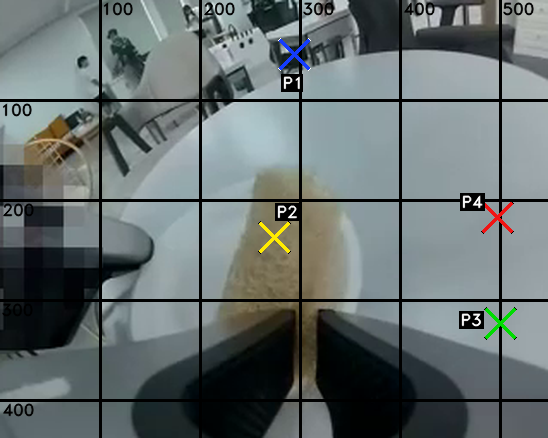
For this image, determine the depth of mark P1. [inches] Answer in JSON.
{"estimate_in": 85.8}
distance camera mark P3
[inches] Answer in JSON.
{"estimate_in": 3.7}
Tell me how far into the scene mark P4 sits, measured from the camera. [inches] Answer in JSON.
{"estimate_in": 4.9}
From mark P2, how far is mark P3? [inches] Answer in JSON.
{"estimate_in": 4.6}
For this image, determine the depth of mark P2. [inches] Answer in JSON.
{"estimate_in": 4.3}
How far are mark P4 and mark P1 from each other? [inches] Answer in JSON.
{"estimate_in": 101.7}
